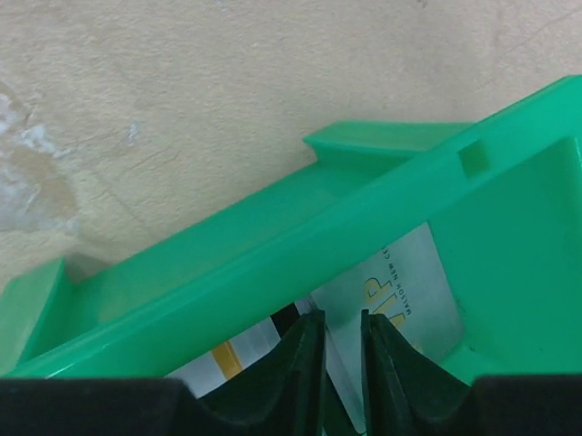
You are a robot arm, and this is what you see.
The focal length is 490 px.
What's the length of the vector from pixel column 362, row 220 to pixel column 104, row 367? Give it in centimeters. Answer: 5.2 cm
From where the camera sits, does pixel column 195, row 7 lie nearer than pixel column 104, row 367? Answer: no
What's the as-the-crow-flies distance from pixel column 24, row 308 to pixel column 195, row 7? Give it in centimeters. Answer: 9.1 cm
